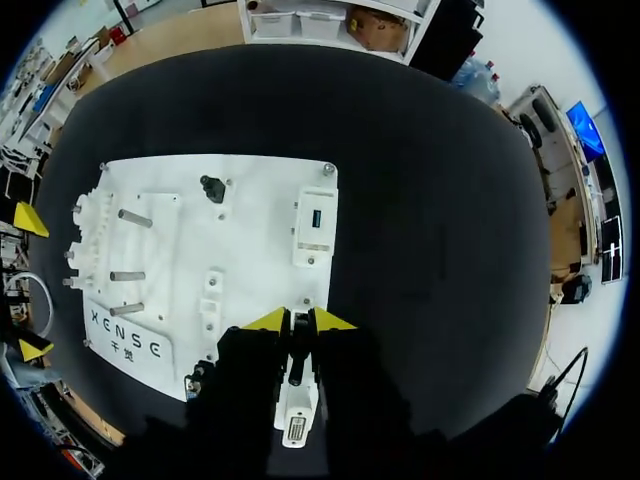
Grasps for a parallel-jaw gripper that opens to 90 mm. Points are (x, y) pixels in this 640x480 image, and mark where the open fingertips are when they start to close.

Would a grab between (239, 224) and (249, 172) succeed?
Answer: No

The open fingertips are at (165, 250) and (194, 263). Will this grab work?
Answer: No

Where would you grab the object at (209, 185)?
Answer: [[207, 220], [232, 171]]

